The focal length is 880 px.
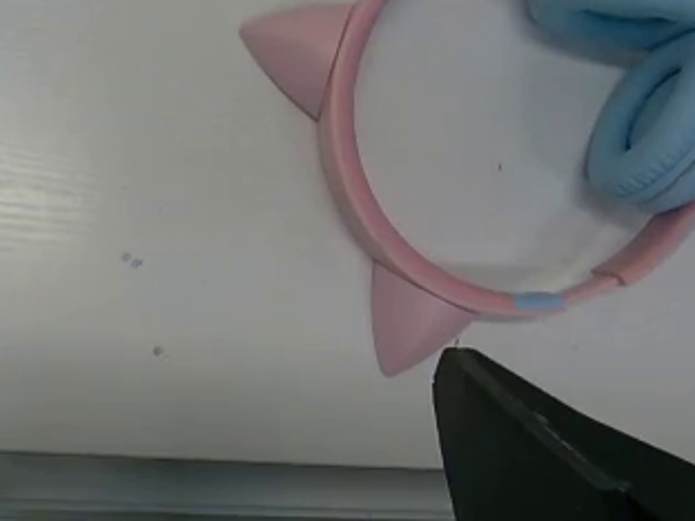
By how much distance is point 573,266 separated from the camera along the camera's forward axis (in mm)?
439

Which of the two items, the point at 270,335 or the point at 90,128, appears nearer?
the point at 90,128

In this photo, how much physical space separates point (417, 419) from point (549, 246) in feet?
0.35

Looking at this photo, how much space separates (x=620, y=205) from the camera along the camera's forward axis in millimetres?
449

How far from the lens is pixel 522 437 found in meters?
0.10

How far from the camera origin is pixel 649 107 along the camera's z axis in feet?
1.36

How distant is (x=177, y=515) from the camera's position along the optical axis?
1.219 ft

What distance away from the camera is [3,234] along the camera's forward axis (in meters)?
0.34

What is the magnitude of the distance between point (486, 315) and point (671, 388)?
110 mm

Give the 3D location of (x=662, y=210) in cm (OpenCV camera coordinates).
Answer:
(13.8, -2.2, 40.7)

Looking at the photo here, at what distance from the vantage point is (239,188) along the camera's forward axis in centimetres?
38.1

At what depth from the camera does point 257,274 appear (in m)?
0.38

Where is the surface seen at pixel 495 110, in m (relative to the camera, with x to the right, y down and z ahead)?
(0.069, -0.071, 0.426)

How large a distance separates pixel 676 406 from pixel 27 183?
1.081ft

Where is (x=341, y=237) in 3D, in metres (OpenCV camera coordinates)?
(-0.003, -0.010, 0.398)

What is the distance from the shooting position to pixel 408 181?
410 millimetres

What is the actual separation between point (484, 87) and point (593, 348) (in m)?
0.14

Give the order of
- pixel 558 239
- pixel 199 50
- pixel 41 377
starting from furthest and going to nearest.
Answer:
pixel 558 239 > pixel 199 50 > pixel 41 377

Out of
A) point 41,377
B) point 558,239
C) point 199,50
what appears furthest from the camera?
point 558,239

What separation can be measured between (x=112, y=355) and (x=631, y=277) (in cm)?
24.6

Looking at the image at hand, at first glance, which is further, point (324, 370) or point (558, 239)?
point (558, 239)

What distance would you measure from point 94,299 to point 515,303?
19.0 centimetres
